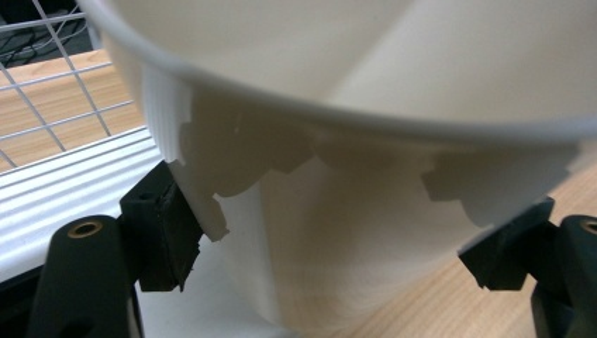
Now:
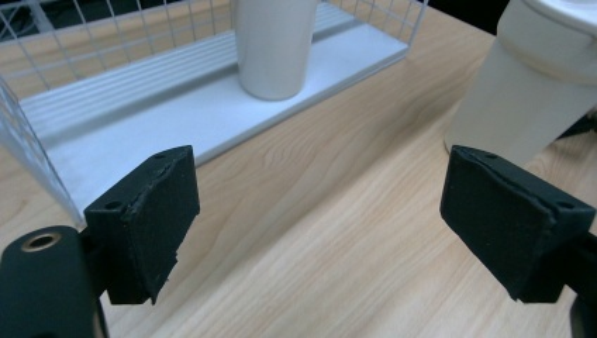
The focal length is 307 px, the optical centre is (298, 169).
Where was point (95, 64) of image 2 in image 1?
[18, 145]
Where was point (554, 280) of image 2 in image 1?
on the gripper
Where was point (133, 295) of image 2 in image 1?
on the gripper
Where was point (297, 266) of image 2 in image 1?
out of view
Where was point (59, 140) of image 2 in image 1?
out of view
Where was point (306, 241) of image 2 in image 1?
out of view
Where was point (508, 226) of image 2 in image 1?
on the gripper
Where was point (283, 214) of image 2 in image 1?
out of view
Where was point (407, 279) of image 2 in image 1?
out of view
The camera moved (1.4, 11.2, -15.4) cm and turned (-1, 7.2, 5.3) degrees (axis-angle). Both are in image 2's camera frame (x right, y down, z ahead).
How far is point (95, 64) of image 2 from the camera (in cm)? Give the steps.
Same point in image 1: (18, 145)
Lens distortion: small
With the camera's turn undone = (18, 145) rotated by (1, -7.2, -5.3) degrees = (-64, 167)
Disparity in x = -64 - 95 = -159 px
Pixels from centre = -64 - 298 = -362 px
Depth = (focal length * move right - pixels from centre * move ahead) / disparity = (307 * 1.4 - (-362) * (-15.4)) / (-159) = (429.8 - 5574.8) / (-159) = -5145 / (-159) = 32.4 cm
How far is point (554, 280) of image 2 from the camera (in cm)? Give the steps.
Same point in image 1: it moves with the camera, so can't triangulate
Estimated depth ~ 6.9 cm
